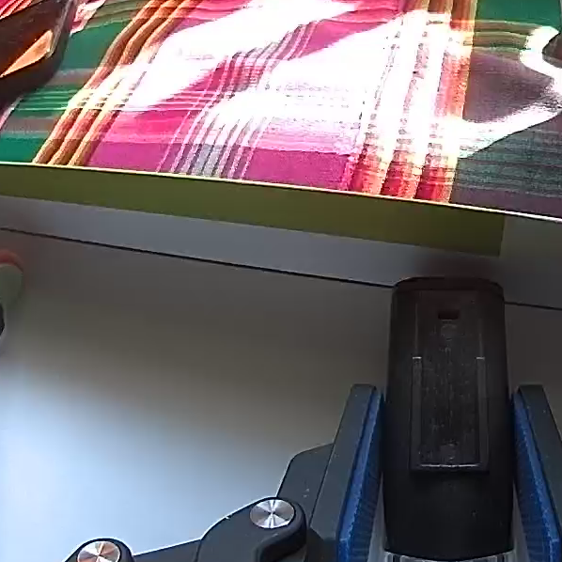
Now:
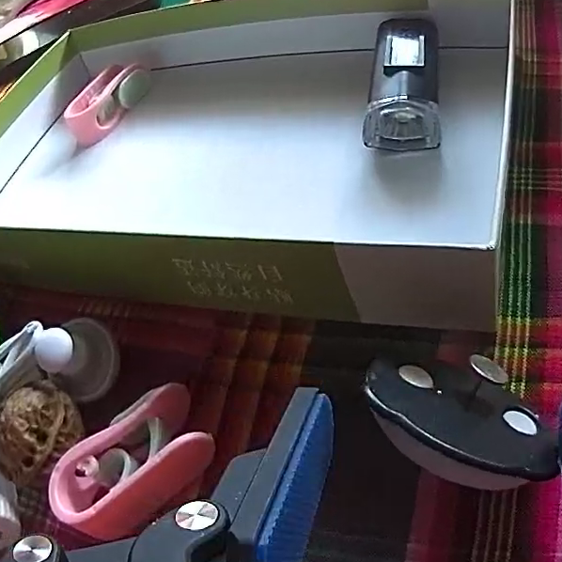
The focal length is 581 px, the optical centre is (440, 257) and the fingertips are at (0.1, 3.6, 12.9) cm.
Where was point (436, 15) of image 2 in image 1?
[511, 267]
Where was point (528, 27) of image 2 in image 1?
out of view
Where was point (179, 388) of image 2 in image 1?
out of view
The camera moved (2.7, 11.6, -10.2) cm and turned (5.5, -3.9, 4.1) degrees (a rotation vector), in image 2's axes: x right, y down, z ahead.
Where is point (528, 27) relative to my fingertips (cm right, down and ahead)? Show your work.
Same point in image 1: out of view, so can't triangulate
Estimated depth: about 25.9 cm
Right of the camera: about 4.2 cm
Down from the camera: about -10.9 cm
From the fingertips = (right, down, depth) - fingertips = (4.2, -10.9, 25.9) - (0.1, 3.6, 12.9) = (4.1, -14.5, 13.0) cm
Between the fingers? no
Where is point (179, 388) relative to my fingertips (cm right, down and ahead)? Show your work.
Same point in image 1: out of view, so can't triangulate
Estimated depth: about 14.1 cm
Right of the camera: about -6.9 cm
Down from the camera: about 3.5 cm
From the fingertips = (right, down, depth) - fingertips = (-6.9, 3.5, 14.1) - (0.1, 3.6, 12.9) = (-7.0, -0.1, 1.2) cm
Between the fingers? no
